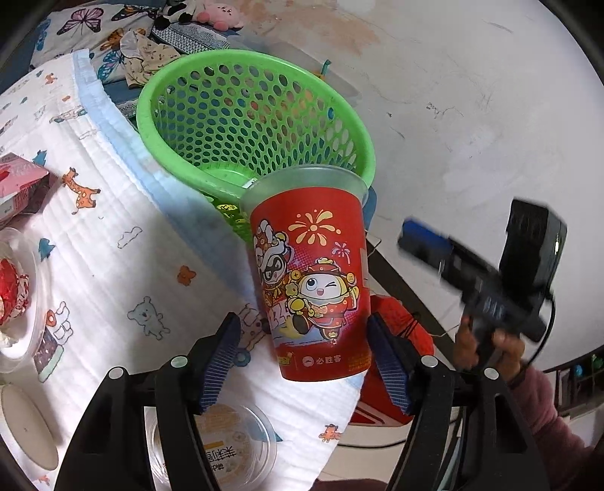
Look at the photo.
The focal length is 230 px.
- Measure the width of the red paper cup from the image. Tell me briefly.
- I'd estimate 60 millimetres.
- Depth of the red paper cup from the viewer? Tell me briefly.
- I'd estimate 118 millimetres.
